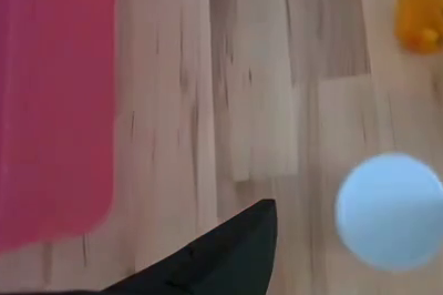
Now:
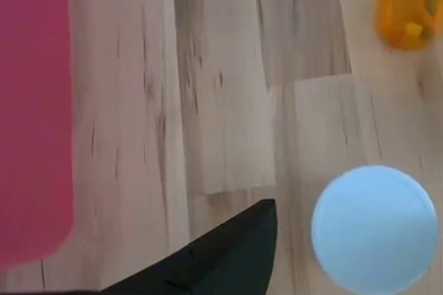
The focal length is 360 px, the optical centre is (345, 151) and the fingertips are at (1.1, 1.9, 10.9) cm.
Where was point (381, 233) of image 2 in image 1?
[400, 214]
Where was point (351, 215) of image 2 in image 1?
[374, 198]
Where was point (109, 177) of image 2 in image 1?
[146, 160]
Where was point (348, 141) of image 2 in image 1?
[366, 136]
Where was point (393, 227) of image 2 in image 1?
[411, 210]
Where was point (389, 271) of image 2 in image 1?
[406, 248]
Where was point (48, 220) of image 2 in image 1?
[92, 200]
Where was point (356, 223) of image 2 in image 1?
[378, 205]
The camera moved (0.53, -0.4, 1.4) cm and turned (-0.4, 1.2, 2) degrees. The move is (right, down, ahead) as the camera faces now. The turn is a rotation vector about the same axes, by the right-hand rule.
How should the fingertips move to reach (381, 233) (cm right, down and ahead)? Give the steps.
Match in image 1: (400, 214)
Lens distortion: small
Corrected for the turn = (400, 214) rotated by (0.4, -1.2, -2) degrees = (394, 209)
Shift in y = 209 - 233 = -24 px
Pixels from centre = 209 - 151 = 58 px
Depth = (focal length * move down - pixels from centre * move ahead) / shift = (360 * (-0.4) - 58 * 1.4) / (-24) = (-144 - 81.2) / (-24) = -225.2 / (-24) = 9.4 cm
Right of the camera = (x - centre x) * depth / focal length = (381 - 345) * 9.4 / 360 = 0.9 cm
Down from the camera = (y - centre y) * depth / focal length = (233 - 151) * 9.4 / 360 = 2.1 cm
From the fingertips = (right, down, depth) - fingertips = (0.9, 2.1, 9.4) - (1.1, 1.9, 10.9) = (-0.2, 0.2, -1.5) cm
Would the fingertips close on that exact spot? yes
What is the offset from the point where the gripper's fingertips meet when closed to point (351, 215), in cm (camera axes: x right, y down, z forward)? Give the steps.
Match in image 1: (374, 198)
Lens distortion: small
Corrected for the turn = (374, 198) rotated by (0.4, -1.2, -2) degrees = (368, 194)
Shift in y = 194 - 215 = -21 px
Pixels from centre = 194 - 151 = 43 px
Depth = (focal length * move down - pixels from centre * move ahead) / shift = (360 * (-0.4) - 43 * 1.4) / (-21) = (-144 - 60.2) / (-21) = -204.2 / (-21) = 9.7 cm
Right of the camera = (x - centre x) * depth / focal length = (351 - 345) * 9.7 / 360 = 0.2 cm
Down from the camera = (y - centre y) * depth / focal length = (215 - 151) * 9.7 / 360 = 1.7 cm
From the fingertips = (right, down, depth) - fingertips = (0.2, 1.7, 9.7) - (1.1, 1.9, 10.9) = (-0.9, -0.2, -1.2) cm
Would the fingertips close on that exact spot? yes
